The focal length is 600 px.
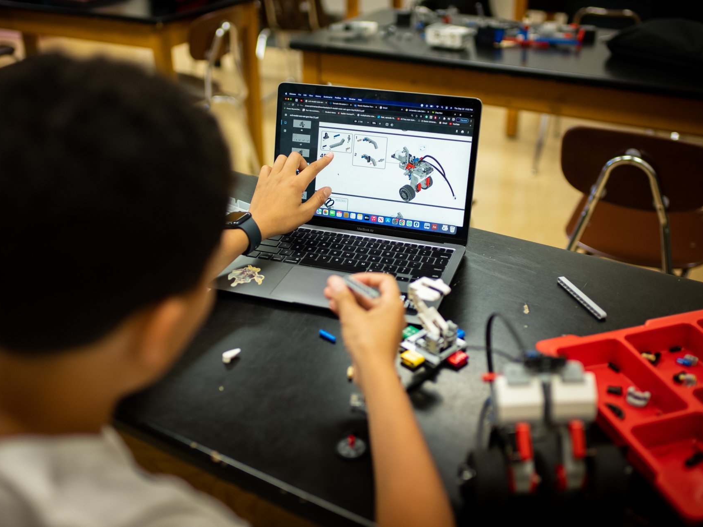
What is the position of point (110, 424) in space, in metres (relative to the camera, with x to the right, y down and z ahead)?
(-0.31, 0.21, 0.75)

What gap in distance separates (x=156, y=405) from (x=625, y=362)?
2.00 feet

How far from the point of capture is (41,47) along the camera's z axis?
4.27m

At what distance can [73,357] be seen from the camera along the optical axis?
19.1 inches

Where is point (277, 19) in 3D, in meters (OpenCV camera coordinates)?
(-0.51, -1.70, 4.14)

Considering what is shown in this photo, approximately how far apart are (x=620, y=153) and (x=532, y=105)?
60 centimetres

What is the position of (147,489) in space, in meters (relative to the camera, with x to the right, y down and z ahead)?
(-0.17, 0.18, 0.48)

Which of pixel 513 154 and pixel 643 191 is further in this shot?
pixel 513 154

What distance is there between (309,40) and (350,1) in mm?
2226

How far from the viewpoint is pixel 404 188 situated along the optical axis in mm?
1057

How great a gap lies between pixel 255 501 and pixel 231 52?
2489 mm

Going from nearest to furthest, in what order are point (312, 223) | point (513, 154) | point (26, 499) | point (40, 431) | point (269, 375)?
point (26, 499) → point (40, 431) → point (269, 375) → point (312, 223) → point (513, 154)

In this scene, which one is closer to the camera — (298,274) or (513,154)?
(298,274)

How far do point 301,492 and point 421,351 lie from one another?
10.5 inches

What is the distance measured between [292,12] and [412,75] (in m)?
2.22

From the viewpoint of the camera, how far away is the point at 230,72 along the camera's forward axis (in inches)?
182

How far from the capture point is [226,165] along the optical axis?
535 millimetres

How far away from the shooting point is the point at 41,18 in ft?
9.16

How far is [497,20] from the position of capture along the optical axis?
2547mm

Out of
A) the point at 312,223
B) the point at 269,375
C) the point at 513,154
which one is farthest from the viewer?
the point at 513,154

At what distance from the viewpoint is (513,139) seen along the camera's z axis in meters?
3.54

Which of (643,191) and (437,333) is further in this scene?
(643,191)

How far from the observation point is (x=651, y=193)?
1.59 meters
